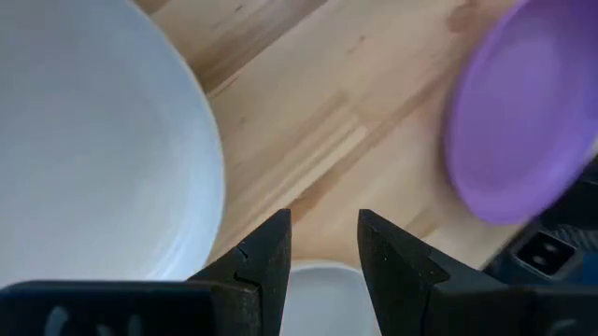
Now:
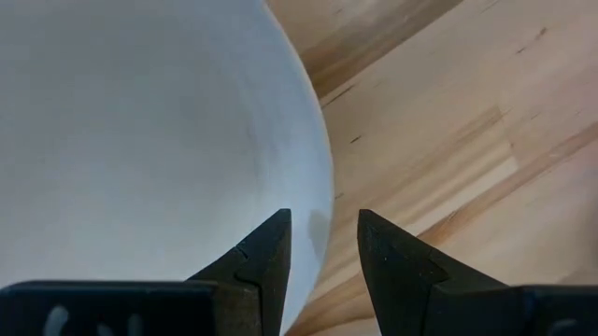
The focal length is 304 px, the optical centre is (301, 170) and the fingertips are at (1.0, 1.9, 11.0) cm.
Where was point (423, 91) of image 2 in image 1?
[286, 82]
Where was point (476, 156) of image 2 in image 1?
[335, 127]
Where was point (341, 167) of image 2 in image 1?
[231, 144]
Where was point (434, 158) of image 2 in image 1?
[303, 131]
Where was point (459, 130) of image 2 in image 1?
[318, 109]
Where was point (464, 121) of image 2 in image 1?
[321, 102]
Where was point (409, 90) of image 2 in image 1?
[275, 82]
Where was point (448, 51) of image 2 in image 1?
[299, 54]
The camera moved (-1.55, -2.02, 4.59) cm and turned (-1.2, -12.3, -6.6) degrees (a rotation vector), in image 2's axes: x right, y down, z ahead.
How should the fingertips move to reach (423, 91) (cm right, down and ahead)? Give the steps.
In image 1: (286, 82)
Lens distortion: small
With the camera's turn undone = (286, 82) rotated by (1.2, 12.3, 6.6) degrees = (363, 76)
Parallax in x = 363 - 423 = -60 px
Pixels from centre = 363 - 301 = 62 px
Depth = (focal length · move right - pixels from centre · move ahead) / parallax = (304 · (-1.55) - 62 · 4.59) / (-60) = (-471.2 - 284.58) / (-60) = -755.78 / (-60) = 12.6 cm
Right of the camera = (x - centre x) · depth / focal length = (423 - 301) · 12.6 / 304 = 5.1 cm
Down from the camera = (y - centre y) · depth / focal length = (91 - 170) · 12.6 / 304 = -3.3 cm
Offset = (right, down, depth) - fingertips = (5.1, -3.3, 12.6) - (1.0, 1.9, 11.0) = (4.1, -5.2, 1.6) cm
Between the fingers? no
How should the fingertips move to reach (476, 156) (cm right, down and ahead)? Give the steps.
In image 1: (335, 127)
Lens distortion: small
With the camera's turn undone = (335, 127) rotated by (1.2, 12.3, 6.6) degrees = (409, 126)
Parallax in x = 409 - 476 = -67 px
Pixels from centre = 409 - 301 = 108 px
Depth = (focal length · move right - pixels from centre · move ahead) / parallax = (304 · (-1.55) - 108 · 4.59) / (-67) = (-471.2 - 495.72) / (-67) = -966.92 / (-67) = 14.4 cm
Right of the camera = (x - centre x) · depth / focal length = (476 - 301) · 14.4 / 304 = 8.3 cm
Down from the camera = (y - centre y) · depth / focal length = (156 - 170) · 14.4 / 304 = -0.7 cm
Offset = (right, down, depth) - fingertips = (8.3, -0.7, 14.4) - (1.0, 1.9, 11.0) = (7.3, -2.6, 3.4) cm
Between the fingers? no
